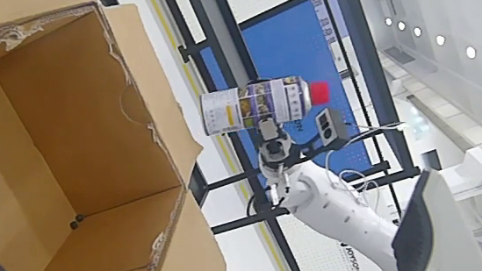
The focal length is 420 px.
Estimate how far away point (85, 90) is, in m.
0.47
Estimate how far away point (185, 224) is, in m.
0.46
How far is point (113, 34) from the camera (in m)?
0.44
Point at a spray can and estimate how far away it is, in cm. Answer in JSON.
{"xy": [285, 100], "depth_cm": 61.7}
